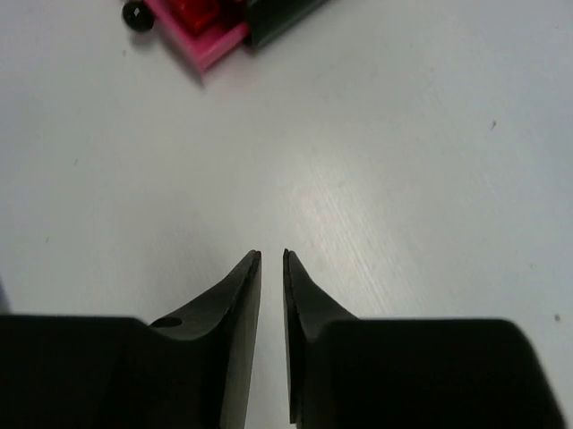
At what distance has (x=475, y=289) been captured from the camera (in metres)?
0.348

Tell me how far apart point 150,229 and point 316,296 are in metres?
0.299

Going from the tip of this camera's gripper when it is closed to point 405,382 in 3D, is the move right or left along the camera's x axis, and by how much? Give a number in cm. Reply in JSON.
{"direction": "right", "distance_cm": 1.7}

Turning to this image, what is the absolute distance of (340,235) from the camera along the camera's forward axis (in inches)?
13.99

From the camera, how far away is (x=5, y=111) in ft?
1.227

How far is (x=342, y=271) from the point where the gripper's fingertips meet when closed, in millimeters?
213

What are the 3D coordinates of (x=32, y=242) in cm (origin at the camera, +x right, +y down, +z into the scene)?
(-26.0, 2.3, 35.5)

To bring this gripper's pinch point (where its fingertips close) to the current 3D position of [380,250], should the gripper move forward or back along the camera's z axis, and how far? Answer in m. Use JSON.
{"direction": "forward", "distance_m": 0.204}

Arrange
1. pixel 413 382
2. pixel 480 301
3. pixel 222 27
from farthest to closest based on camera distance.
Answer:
pixel 222 27, pixel 480 301, pixel 413 382

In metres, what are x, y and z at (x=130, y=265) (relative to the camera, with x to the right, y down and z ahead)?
(-0.158, 0.046, 0.351)

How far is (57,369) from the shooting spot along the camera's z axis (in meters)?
0.031

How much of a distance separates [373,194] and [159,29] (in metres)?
0.298

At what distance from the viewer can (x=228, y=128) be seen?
1.217 feet

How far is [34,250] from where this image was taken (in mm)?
354

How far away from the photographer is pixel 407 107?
374 millimetres

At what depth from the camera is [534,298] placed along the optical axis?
0.346 meters

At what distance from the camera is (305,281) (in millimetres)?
105

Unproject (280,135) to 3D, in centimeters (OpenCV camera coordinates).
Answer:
(-0.6, -8.9, 37.0)

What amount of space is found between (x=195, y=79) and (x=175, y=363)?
383 millimetres

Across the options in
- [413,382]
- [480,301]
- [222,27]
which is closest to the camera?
[413,382]

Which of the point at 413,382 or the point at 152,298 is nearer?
the point at 413,382

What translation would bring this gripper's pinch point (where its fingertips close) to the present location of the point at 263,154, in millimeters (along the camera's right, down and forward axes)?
(-18, -85, 218)

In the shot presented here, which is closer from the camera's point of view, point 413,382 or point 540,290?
point 413,382

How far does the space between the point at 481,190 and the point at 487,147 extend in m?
0.048

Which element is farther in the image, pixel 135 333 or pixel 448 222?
pixel 448 222

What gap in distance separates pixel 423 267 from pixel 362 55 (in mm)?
237

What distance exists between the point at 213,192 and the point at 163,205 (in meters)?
0.053
